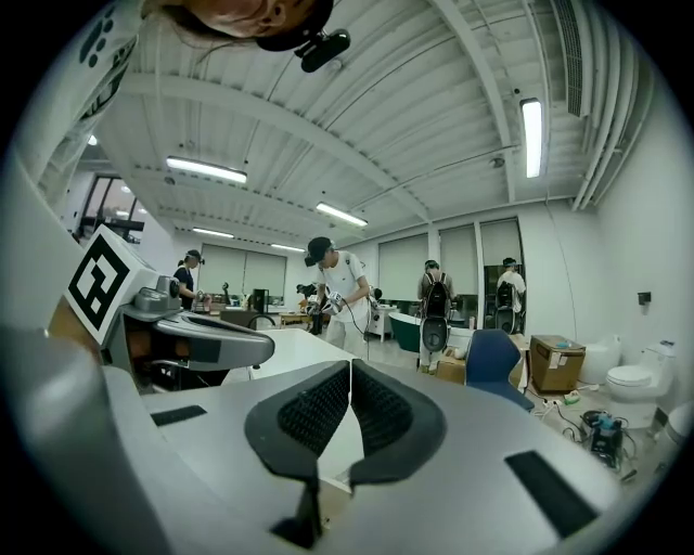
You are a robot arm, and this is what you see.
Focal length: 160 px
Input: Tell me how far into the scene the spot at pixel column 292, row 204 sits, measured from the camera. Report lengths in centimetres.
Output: Maybe 323.1 cm.
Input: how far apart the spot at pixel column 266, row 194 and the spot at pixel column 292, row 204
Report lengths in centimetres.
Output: Around 58.7 cm.
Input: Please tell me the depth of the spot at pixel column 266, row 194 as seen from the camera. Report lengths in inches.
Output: It's roughly 110.9 in from the lens.
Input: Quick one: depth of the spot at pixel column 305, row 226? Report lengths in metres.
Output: About 4.382 m from the camera.
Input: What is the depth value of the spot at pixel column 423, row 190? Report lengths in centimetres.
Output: Its depth is about 254.2 cm.
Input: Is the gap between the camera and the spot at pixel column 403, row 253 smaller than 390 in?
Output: yes
